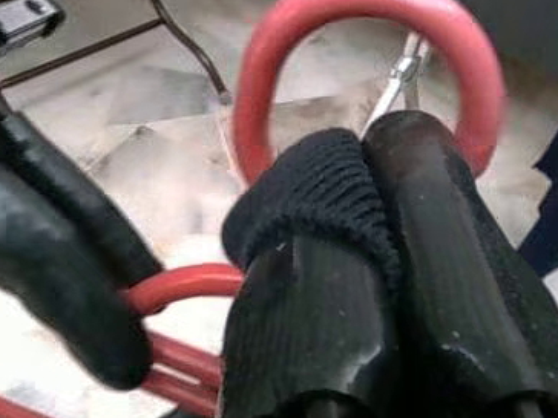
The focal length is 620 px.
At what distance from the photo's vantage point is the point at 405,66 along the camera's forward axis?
96.2 cm

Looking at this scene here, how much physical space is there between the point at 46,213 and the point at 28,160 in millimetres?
29

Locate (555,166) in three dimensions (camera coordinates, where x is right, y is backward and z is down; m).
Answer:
(0.445, -0.980, -0.069)

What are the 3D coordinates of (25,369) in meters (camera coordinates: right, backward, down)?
(-0.349, -0.864, 0.221)

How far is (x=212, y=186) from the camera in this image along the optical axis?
3.626ft

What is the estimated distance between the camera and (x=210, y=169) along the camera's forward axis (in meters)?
1.13

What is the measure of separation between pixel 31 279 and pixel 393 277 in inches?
4.00

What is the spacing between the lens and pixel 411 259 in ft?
0.20

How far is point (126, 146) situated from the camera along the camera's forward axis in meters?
1.15

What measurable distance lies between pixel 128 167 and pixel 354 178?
3.548 ft

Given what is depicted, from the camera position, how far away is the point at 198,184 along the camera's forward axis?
1.10 meters

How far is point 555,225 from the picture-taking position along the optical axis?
3.003ft

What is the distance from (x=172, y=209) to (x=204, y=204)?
2.16 inches

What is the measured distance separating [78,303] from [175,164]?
1006 millimetres

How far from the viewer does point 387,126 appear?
8.4 cm

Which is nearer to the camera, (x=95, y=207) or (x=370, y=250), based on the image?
(x=370, y=250)

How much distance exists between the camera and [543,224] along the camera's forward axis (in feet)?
3.09

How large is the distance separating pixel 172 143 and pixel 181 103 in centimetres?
12.1

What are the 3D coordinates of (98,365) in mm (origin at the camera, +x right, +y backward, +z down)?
(-41, -142, 36)
